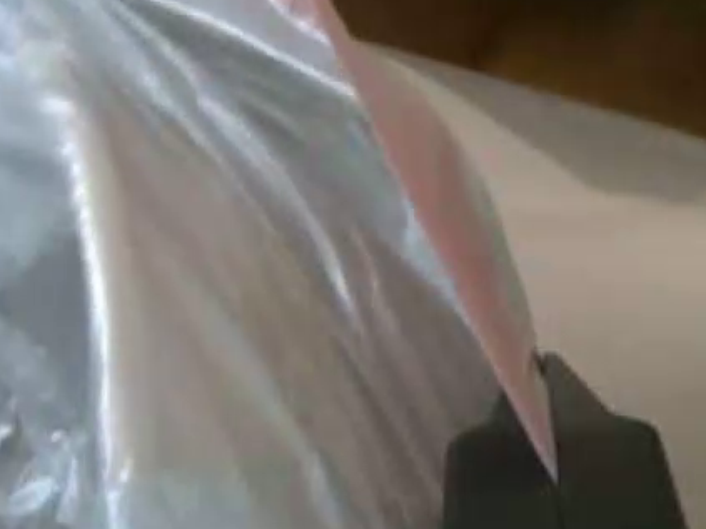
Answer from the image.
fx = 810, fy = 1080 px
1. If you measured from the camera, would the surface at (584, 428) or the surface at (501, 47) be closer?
The surface at (584, 428) is in front.
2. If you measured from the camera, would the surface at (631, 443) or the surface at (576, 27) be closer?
The surface at (631, 443) is in front.
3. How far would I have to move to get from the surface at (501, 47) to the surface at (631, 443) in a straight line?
Around 0.704 metres.
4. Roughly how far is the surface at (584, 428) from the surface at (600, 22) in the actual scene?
My estimate is 0.664 metres.
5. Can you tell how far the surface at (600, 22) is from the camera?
Estimated at 0.735 metres.
